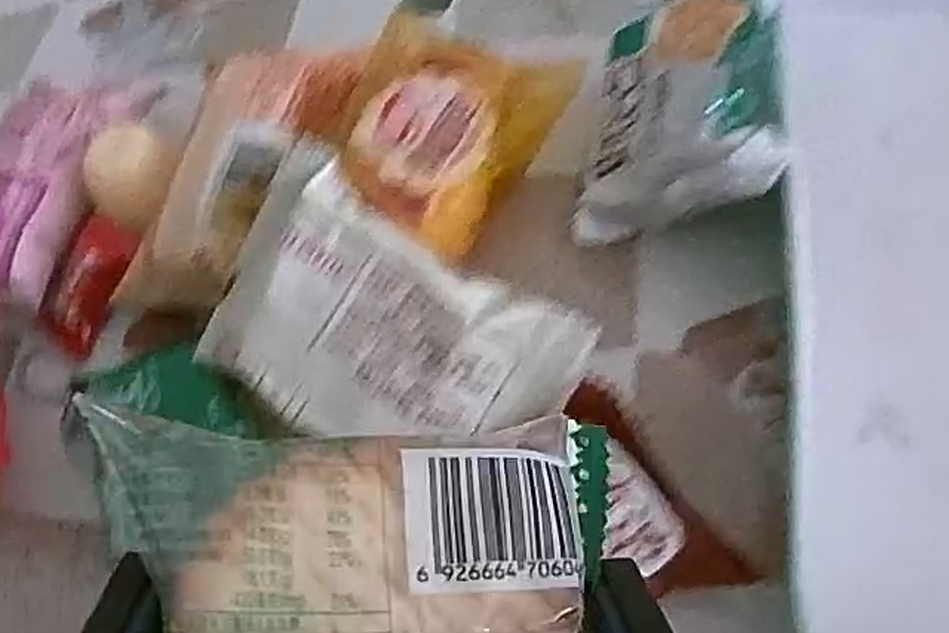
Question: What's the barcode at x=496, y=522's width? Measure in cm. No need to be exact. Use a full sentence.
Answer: The barcode at x=496, y=522 is roughly 2 cm across.

